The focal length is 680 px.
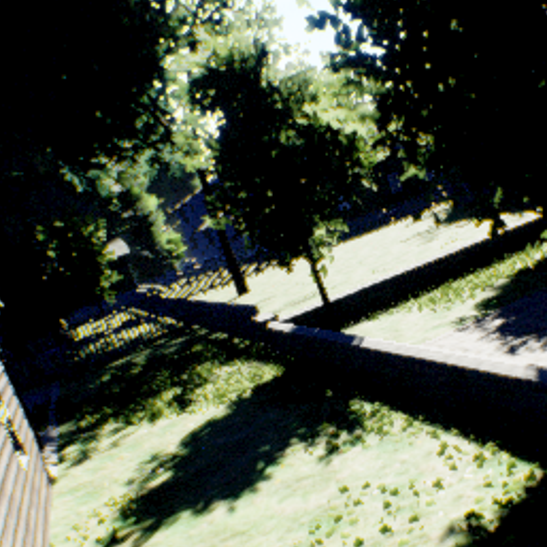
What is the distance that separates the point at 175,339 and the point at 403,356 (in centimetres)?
1908

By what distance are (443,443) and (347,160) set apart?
9.13m

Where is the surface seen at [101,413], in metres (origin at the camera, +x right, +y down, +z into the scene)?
(-4.29, 3.68, 18.18)

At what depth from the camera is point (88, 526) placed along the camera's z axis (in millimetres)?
10453

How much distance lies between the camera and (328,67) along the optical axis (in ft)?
27.1

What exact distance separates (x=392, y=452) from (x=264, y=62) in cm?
1024

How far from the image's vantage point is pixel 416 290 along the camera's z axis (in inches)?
761

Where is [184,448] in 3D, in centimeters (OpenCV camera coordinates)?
(-155, 324, 1268)

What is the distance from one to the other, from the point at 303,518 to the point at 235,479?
2.31 m

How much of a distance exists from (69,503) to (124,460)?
1.54m

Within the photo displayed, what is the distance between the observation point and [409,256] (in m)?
28.5

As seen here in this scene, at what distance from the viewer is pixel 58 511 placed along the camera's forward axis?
38.4 ft

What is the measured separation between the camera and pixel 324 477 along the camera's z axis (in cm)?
886

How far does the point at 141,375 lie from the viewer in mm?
22172

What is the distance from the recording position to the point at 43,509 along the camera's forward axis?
36.4 feet

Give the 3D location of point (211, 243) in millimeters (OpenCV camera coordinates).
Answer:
(-6566, -3259, 82097)

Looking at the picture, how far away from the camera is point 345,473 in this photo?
28.7 ft
